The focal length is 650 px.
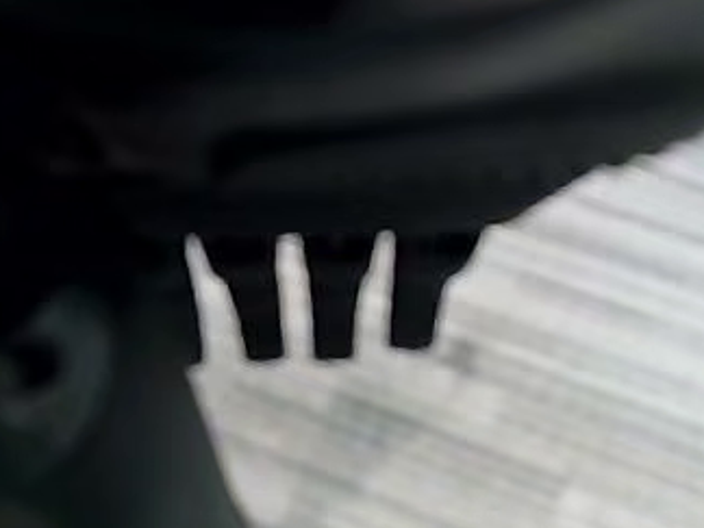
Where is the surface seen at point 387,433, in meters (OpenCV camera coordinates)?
(0.033, 0.143, 0.538)

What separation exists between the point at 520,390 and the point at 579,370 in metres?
0.055

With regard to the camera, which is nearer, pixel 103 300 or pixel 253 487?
pixel 103 300

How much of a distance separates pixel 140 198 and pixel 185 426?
0.141ft

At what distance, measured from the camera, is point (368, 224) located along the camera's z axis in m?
0.073

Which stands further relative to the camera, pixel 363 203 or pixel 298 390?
pixel 298 390

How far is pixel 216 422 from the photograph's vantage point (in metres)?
0.540

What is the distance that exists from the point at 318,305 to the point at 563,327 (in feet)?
1.652

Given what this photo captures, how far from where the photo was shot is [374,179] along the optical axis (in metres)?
0.065

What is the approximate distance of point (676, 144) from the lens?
6.4 cm

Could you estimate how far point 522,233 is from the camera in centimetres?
62.0

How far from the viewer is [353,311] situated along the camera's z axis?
119mm

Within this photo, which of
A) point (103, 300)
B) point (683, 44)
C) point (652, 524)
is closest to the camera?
point (683, 44)

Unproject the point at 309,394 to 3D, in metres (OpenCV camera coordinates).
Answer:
(-0.034, 0.112, 0.551)

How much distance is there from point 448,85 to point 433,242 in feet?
0.144

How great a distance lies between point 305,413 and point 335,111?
1.667 feet

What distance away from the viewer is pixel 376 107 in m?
0.057

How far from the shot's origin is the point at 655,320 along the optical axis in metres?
0.584

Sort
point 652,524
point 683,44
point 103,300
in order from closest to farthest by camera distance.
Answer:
point 683,44 → point 103,300 → point 652,524

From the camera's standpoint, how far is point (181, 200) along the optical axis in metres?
0.069

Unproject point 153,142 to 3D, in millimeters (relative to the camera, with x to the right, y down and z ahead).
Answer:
(-18, -11, 60)

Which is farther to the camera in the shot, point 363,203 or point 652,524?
point 652,524
